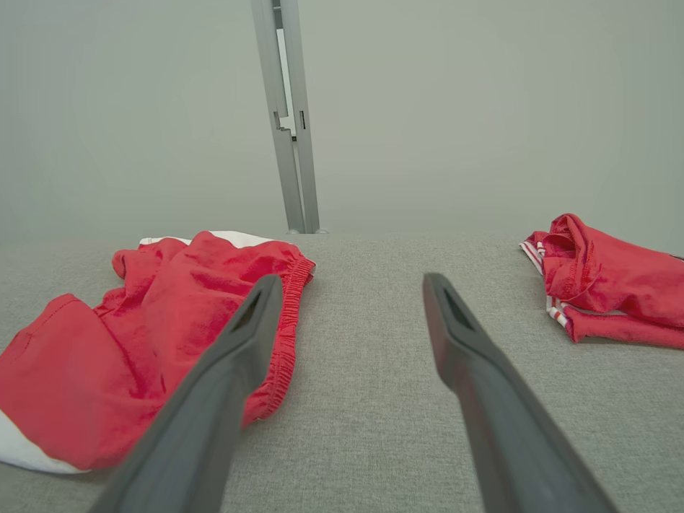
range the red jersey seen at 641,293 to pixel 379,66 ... 0.560 m
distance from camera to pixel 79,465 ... 0.204 m
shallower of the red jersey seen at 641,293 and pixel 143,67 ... The red jersey seen at 641,293
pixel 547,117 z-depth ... 0.674 m
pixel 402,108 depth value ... 0.692 m
